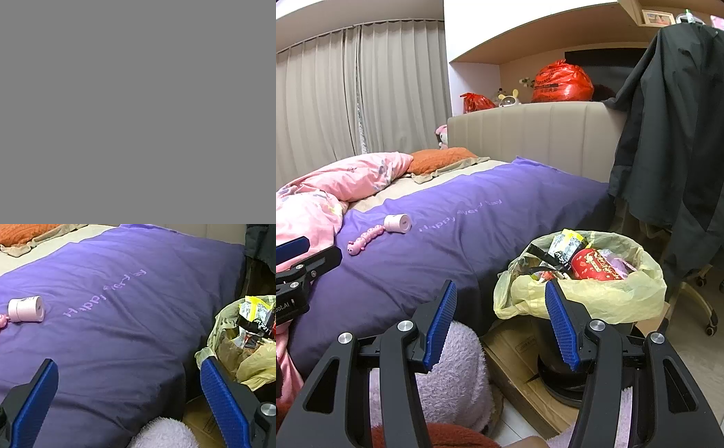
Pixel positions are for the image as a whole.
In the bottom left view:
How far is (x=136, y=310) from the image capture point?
473 millimetres

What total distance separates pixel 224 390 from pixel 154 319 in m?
0.36

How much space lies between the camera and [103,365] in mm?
364

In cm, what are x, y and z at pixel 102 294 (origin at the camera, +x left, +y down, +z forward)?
(8.1, -9.3, 53.6)

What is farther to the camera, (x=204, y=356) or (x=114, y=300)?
(x=114, y=300)

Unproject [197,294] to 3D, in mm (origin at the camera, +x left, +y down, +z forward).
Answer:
(-130, -89, 516)

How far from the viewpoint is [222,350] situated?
0.38 meters

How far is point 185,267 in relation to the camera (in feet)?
2.04

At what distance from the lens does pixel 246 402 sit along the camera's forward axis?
8.3 centimetres

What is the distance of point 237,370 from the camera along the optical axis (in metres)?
0.34

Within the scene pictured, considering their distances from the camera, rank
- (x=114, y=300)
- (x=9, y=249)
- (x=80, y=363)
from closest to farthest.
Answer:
(x=80, y=363), (x=114, y=300), (x=9, y=249)

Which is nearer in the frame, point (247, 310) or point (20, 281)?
point (247, 310)

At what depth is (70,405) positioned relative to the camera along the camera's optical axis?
0.30 meters

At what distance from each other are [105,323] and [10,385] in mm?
203

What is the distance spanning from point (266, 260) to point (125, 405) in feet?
2.25

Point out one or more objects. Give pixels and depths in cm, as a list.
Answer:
- purple blanket [91,335]: 42.1 cm
- pale pink roll [26,309]: 44.9 cm

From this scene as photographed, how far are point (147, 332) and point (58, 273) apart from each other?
375mm

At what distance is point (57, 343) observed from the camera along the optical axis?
0.41 m
